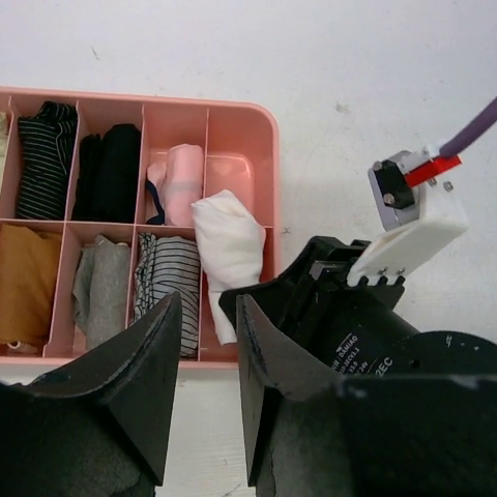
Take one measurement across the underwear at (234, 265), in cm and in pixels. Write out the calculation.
Physical size ≈ 4.8 cm
Edges: (203, 271), (262, 260)
Size in pixels = √((262 - 203)² + (271 - 260)²) = 60 px
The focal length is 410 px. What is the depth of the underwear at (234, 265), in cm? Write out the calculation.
Distance = focal length · physical size / size in pixels = 410 · 4.8 / 60 = 32.8 cm
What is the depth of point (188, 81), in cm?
47.1
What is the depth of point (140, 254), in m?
0.36
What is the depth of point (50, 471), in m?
0.05
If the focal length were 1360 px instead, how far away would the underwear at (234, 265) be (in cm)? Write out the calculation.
Distance = focal length · physical size / size in pixels = 1360 · 4.8 / 60 = 108.8 cm
